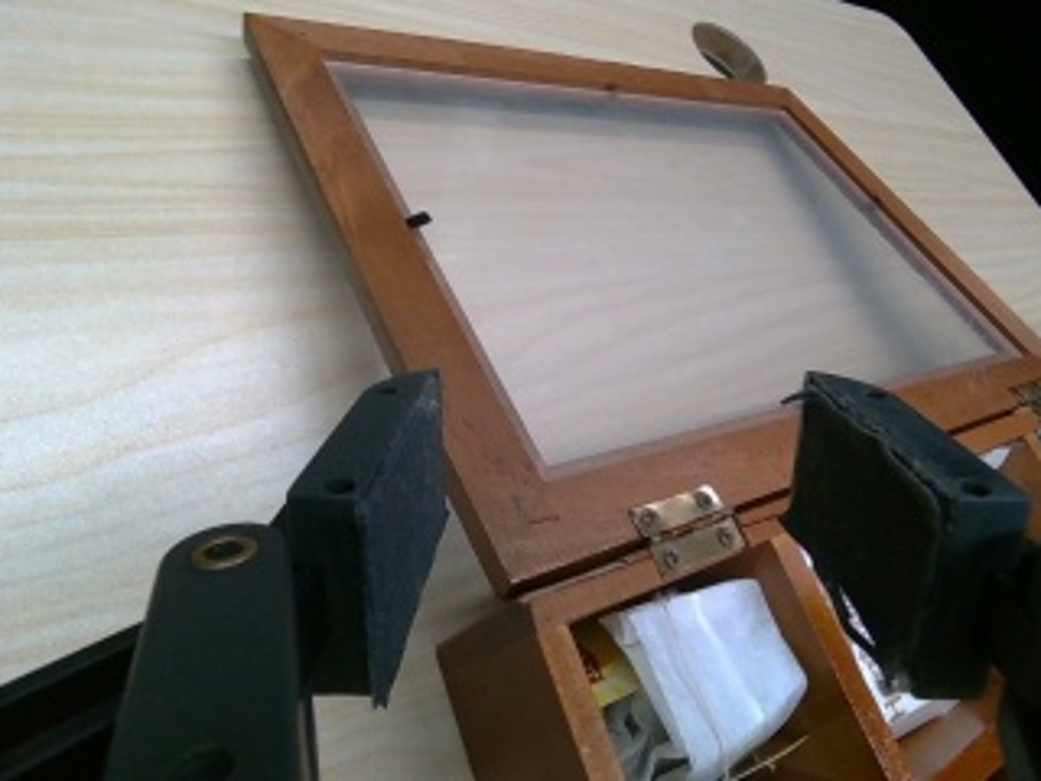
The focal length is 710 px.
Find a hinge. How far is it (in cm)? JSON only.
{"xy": [691, 528], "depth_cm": 14.9}
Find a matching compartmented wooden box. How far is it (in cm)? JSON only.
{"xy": [635, 252], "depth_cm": 25.2}
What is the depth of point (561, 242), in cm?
23.8
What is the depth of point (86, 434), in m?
0.150
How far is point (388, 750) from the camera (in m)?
0.149
